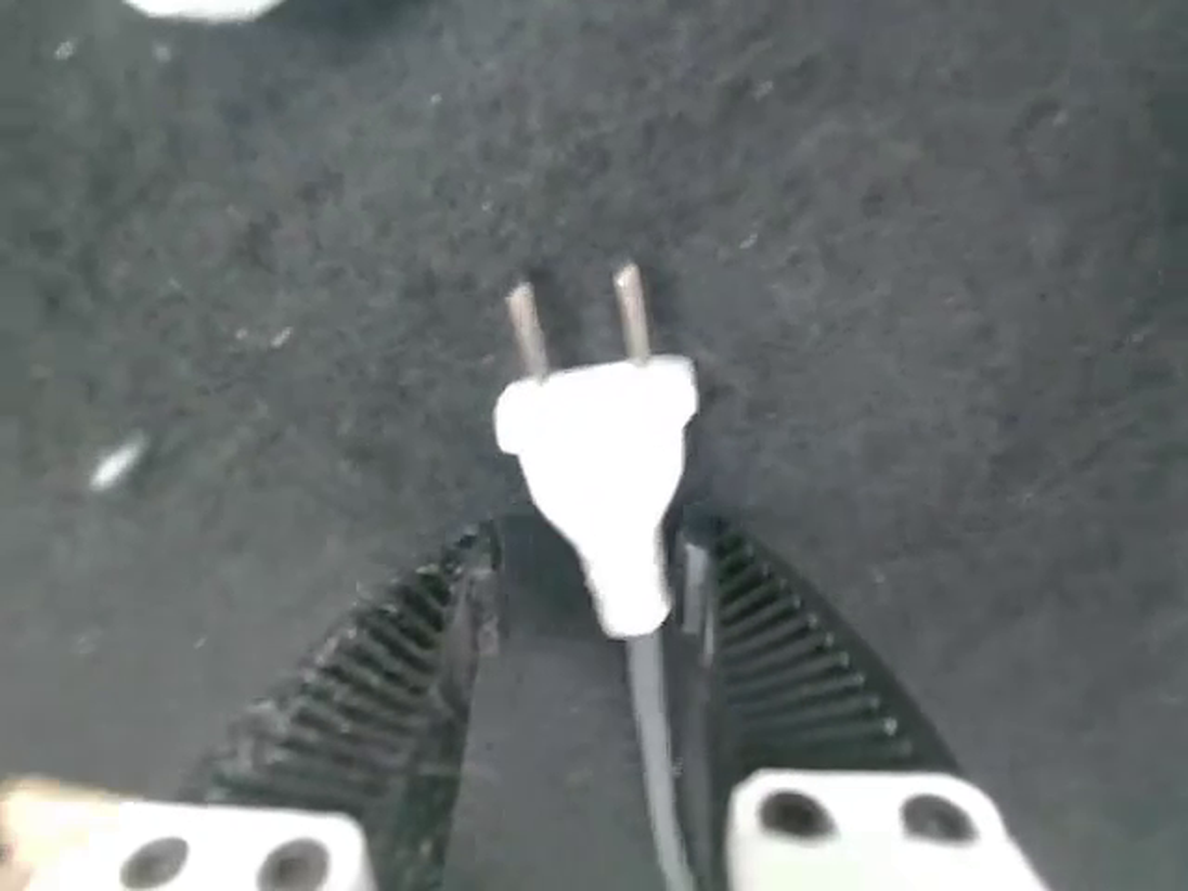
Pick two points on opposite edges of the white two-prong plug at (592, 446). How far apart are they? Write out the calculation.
Real size ≈ 2.5 cm
Edge pixels: (495, 434), (683, 458)
Size in the image = sqrt((683 - 495)^2 + (458 - 434)^2) = 190 px
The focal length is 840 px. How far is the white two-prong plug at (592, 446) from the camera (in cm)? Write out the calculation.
Distance = focal length * real size / size in the image = 840 * 2.5 / 190 = 11.1 cm
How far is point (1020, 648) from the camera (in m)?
0.131
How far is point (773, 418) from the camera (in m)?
0.113
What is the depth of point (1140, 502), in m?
0.120
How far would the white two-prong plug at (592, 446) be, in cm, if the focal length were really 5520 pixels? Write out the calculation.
Distance = focal length * real size / size in the image = 5520 * 2.5 / 190 = 72.6 cm
